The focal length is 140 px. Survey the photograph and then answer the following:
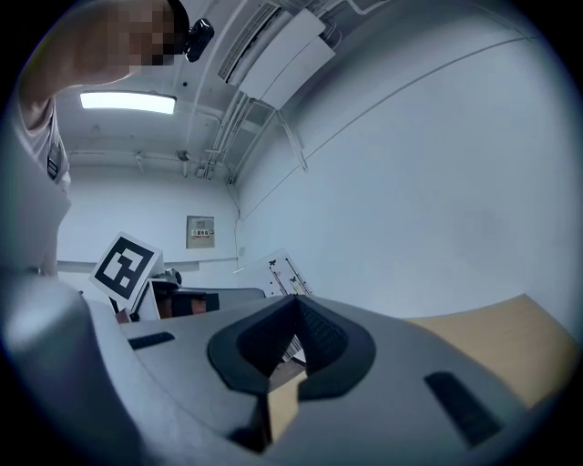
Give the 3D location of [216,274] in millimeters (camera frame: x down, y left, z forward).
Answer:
(708, 1267, 2024)

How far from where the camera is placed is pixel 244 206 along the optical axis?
2267 mm

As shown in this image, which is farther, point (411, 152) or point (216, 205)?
point (216, 205)

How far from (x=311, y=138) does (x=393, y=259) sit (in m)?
1.204

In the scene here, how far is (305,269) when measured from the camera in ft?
3.948

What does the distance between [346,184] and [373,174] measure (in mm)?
199

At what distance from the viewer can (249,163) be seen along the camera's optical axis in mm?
2096

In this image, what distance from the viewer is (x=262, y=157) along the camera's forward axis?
5.935ft

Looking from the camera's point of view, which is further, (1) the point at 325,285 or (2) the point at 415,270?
(1) the point at 325,285

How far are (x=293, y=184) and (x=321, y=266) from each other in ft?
2.684

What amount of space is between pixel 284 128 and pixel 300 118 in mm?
258

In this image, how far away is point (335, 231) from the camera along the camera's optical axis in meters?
0.975

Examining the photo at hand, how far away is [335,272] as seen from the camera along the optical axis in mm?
970

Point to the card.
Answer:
(271, 271)

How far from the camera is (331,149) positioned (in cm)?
98.6

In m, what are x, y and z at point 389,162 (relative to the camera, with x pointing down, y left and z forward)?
(-0.409, -0.567, 0.671)

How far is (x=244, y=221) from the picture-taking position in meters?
2.250

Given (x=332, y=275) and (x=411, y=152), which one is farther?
(x=332, y=275)
